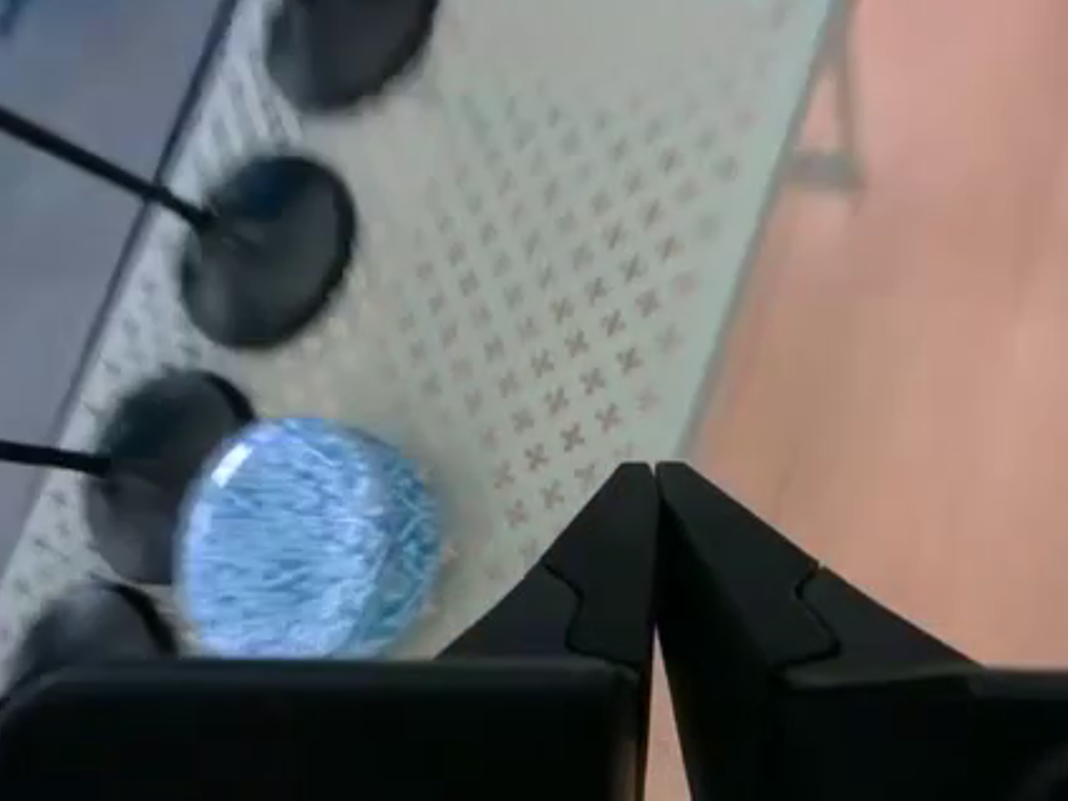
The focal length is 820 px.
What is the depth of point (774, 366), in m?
0.339
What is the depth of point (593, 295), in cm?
22.4
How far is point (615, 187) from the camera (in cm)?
22.9
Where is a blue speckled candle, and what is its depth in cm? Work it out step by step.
Location: (308, 535)
Opposite edges: (180, 537), (439, 537)
Size in the image = 439 - 180 = 259 px
Real size ≈ 6.4 cm
Distance from the camera = focal length * real size / size in the image = 820 * 6.4 / 259 = 20.3 cm
